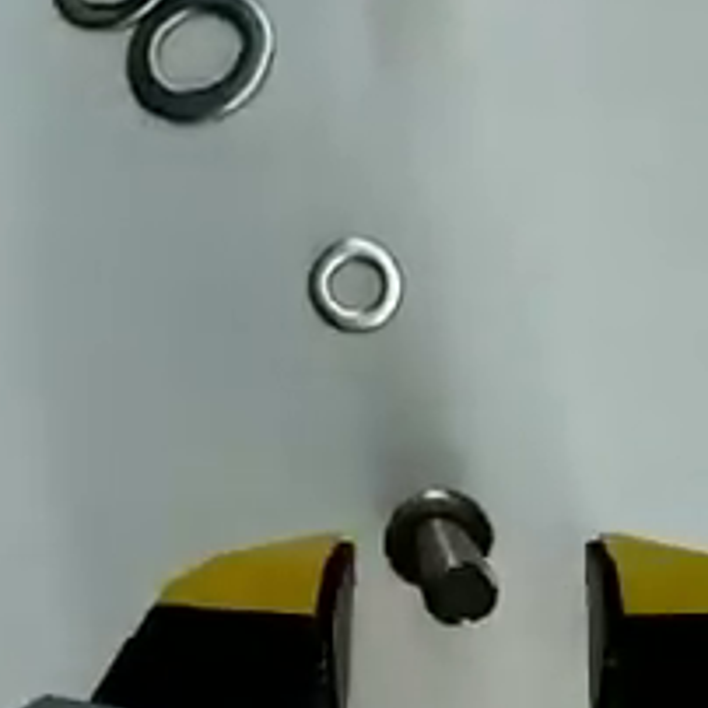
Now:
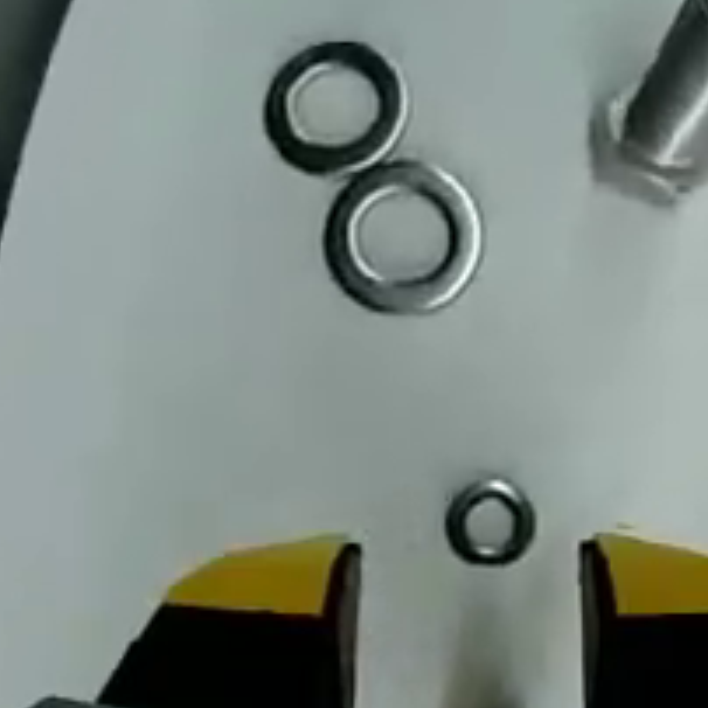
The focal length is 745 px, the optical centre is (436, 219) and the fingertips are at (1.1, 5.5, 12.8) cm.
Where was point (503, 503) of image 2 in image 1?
[362, 263]
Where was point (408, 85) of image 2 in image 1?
out of view
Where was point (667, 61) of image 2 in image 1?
out of view
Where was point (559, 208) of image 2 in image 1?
out of view
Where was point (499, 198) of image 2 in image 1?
[279, 0]
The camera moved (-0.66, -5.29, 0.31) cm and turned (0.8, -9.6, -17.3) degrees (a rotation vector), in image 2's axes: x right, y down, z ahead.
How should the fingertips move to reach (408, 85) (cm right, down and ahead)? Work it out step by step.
Match in image 1: out of view, so can't triangulate
Depth ≈ 18.5 cm
Right of the camera = (x - centre x) · depth / focal length = (408 - 436) · 18.5 / 745 = -0.7 cm
Down from the camera = (y - centre y) · depth / focal length = (85 - 219) · 18.5 / 745 = -3.3 cm
Offset = (right, down, depth) - fingertips = (-0.7, -3.3, 18.5) - (1.1, 5.5, 12.8) = (-1.8, -8.8, 5.7) cm
Between the fingers? no
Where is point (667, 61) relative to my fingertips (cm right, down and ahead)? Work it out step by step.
Match in image 1: out of view, so can't triangulate
Depth ≈ 13.6 cm
Right of the camera ≈ 4.4 cm
Down from the camera ≈ -3.0 cm
Offset = (right, down, depth) - fingertips = (4.4, -3.0, 13.6) - (1.1, 5.5, 12.8) = (3.3, -8.5, 0.8) cm
Between the fingers? no
